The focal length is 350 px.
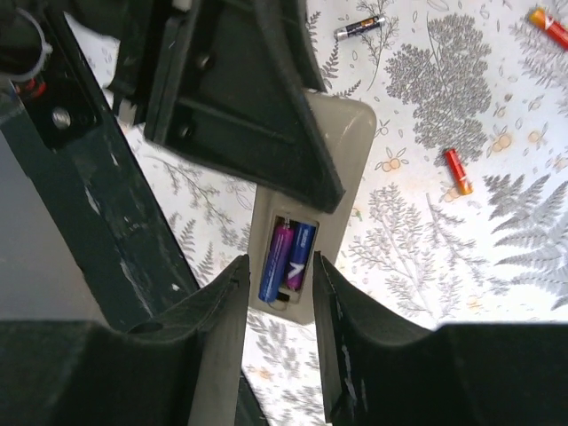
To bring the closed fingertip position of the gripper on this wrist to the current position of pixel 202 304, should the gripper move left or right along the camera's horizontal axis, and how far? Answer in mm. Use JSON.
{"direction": "left", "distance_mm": 20}

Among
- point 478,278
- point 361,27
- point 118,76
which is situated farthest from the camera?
point 478,278

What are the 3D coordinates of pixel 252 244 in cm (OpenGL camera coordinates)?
(-1.7, -1.5, -19.1)

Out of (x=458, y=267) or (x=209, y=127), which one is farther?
(x=458, y=267)

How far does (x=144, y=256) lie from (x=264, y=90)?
0.968 ft

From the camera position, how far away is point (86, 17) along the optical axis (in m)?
0.14

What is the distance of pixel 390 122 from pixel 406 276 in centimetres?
14.7

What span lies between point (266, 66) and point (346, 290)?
87 mm

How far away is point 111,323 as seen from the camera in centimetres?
39.3

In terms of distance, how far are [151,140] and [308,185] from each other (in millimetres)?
67

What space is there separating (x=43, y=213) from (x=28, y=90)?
0.429 feet

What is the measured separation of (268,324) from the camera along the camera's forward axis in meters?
0.36

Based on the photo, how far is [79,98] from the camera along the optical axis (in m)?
0.35

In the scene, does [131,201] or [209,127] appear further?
[131,201]

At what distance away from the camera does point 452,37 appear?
0.980ft

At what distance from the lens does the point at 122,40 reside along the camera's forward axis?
0.412 feet

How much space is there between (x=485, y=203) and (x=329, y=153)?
0.763ft

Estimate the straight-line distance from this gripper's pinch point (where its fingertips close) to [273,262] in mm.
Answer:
35

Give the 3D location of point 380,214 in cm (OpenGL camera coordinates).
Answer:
(9.1, 0.2, -33.1)

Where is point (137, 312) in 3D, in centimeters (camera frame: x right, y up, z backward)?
(-16.4, -10.7, -38.6)

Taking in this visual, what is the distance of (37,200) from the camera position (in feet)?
1.26

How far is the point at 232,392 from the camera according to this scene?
9.7cm

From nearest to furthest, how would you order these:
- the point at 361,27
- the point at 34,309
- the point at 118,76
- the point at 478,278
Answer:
the point at 118,76, the point at 361,27, the point at 478,278, the point at 34,309

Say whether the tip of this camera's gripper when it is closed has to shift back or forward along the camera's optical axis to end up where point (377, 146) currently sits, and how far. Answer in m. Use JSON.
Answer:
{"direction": "forward", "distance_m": 0.172}

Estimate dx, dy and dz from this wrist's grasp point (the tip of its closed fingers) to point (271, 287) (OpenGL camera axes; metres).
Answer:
(-0.006, -0.019, -0.040)

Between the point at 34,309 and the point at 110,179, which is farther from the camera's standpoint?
the point at 34,309

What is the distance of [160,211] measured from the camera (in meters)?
0.37
